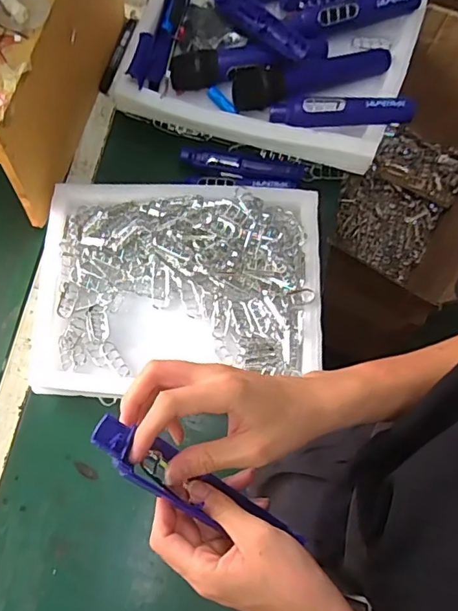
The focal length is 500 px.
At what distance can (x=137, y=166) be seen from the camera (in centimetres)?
72.7

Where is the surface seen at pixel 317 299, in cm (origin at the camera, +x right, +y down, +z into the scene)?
(9.7, 0.2, 65.4)

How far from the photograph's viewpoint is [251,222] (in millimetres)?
676

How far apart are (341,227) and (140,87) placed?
667 millimetres

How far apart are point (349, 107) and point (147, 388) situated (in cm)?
49.7

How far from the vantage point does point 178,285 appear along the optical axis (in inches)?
25.69

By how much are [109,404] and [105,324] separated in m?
0.103

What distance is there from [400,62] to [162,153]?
1.073 feet

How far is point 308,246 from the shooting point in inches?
26.94

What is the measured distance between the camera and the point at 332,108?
2.300ft

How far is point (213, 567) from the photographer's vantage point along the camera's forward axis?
0.313 m

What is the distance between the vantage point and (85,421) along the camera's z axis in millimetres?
603

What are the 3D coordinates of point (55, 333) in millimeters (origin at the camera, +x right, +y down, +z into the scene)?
(-227, 40, 610)

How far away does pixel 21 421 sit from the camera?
58.8 centimetres

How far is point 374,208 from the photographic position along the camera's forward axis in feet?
4.141

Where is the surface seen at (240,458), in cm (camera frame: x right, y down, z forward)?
(0.3, 10.6, 33.6)

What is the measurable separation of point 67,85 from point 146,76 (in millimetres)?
105
